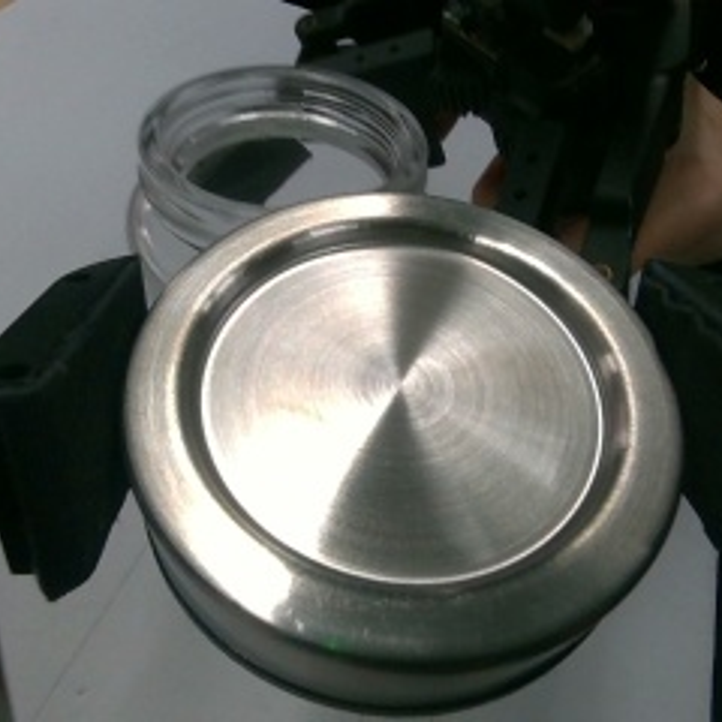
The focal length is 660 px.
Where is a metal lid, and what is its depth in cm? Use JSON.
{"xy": [404, 443], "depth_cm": 8.0}
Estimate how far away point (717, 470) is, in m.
0.082
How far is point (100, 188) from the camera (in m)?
0.343
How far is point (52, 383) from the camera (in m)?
0.072
